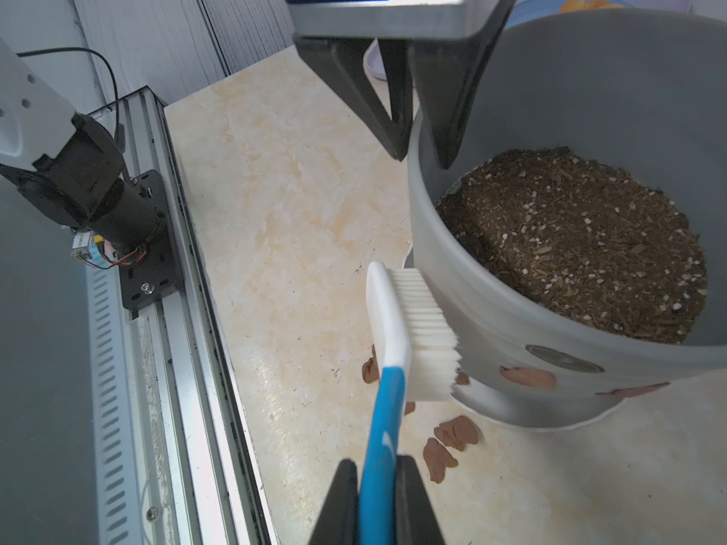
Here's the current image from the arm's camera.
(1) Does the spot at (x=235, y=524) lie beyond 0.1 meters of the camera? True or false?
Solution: true
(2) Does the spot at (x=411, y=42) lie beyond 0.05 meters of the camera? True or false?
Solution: true
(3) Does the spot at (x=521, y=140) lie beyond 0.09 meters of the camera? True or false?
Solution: true
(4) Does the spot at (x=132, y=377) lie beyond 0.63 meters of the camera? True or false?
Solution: false
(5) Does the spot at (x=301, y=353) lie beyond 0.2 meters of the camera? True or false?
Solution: true
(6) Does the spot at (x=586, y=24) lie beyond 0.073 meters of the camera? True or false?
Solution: true
